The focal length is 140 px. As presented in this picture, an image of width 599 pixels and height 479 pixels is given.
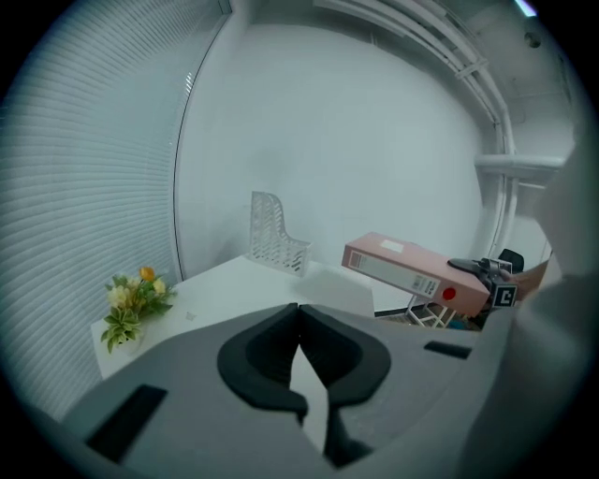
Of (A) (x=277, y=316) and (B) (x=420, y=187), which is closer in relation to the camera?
(A) (x=277, y=316)

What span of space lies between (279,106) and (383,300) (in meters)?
1.794

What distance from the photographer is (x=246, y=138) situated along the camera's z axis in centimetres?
74.1

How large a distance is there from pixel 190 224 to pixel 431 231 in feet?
6.118

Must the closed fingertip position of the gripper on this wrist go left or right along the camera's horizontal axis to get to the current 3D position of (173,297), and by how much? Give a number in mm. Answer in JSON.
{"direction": "left", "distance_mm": 381}

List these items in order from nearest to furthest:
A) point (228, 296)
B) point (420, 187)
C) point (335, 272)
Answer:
point (228, 296) < point (335, 272) < point (420, 187)

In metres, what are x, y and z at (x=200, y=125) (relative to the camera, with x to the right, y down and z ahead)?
(-0.576, -0.645, 0.590)

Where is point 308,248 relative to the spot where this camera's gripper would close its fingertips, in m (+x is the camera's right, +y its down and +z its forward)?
(0.024, -0.009, 0.423)

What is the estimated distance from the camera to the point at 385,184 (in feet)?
2.864

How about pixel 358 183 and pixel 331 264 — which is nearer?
pixel 358 183

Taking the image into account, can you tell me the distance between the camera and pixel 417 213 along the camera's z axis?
94.6 centimetres

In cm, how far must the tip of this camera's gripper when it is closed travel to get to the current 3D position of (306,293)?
37.5

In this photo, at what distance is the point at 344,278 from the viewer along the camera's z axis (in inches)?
22.86

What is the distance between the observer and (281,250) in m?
0.559

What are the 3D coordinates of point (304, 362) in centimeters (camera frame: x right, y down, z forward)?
(0.8, 23.2, 20.9)

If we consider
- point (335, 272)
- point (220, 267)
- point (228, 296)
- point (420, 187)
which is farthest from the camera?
point (420, 187)

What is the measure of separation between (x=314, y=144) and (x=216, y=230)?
84.9 centimetres

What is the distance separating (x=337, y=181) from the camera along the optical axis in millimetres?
855

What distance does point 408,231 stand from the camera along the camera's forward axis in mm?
984

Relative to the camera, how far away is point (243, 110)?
683 mm

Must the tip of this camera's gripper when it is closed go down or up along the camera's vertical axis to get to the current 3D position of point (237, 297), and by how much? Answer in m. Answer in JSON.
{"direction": "down", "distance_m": 0.130}

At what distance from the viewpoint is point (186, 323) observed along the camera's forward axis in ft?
0.848

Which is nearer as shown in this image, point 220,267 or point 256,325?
point 256,325

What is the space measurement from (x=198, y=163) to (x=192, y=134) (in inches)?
6.82

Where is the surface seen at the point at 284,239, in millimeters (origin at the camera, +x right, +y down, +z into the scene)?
(-64, 12, 557)

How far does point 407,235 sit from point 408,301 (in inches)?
33.01

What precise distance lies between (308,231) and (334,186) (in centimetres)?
33.9
